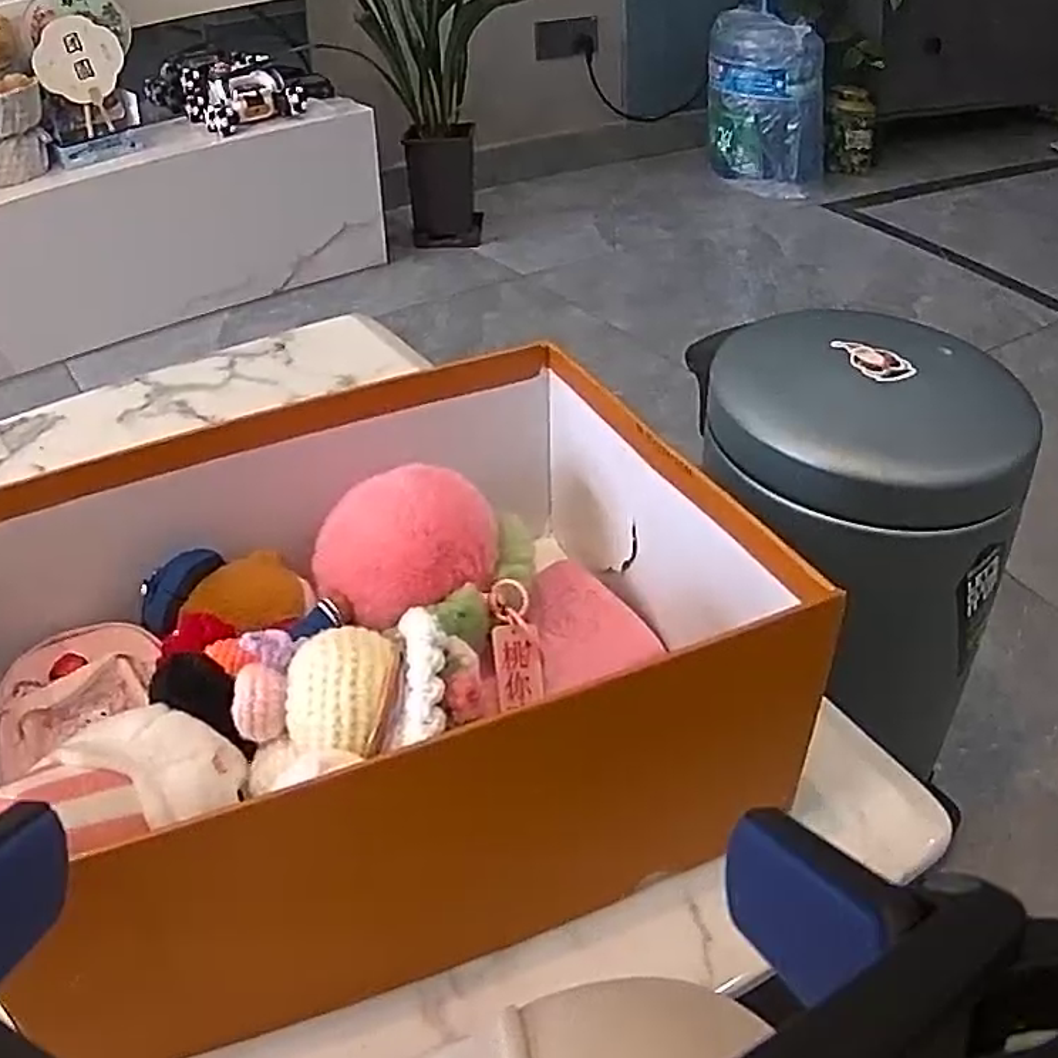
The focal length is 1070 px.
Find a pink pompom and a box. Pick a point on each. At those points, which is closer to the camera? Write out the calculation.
Pink pompom: pixel (407, 538), depth ≈ 42.9 cm
Box: pixel (296, 905), depth ≈ 30.8 cm
Compare the depths: 30.8 < 42.9
Answer: box
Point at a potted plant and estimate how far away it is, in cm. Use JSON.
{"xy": [423, 19], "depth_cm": 173.6}
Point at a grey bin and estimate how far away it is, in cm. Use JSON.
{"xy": [873, 442], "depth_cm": 62.1}
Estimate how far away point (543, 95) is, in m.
2.20
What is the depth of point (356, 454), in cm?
47.9
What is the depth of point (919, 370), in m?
0.68
